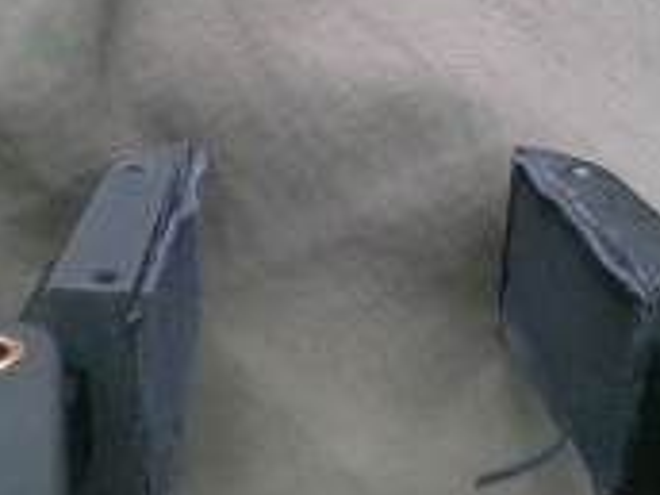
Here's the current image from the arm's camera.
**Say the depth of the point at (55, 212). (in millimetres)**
About 130 mm.

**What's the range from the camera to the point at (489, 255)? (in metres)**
I'd say 0.134 m.

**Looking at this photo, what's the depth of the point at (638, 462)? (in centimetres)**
It's 8.1 cm away.

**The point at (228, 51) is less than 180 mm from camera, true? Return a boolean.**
True

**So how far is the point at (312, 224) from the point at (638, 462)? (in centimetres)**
Approximately 6.7 cm.

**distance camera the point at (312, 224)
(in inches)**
Its depth is about 5.3 in.

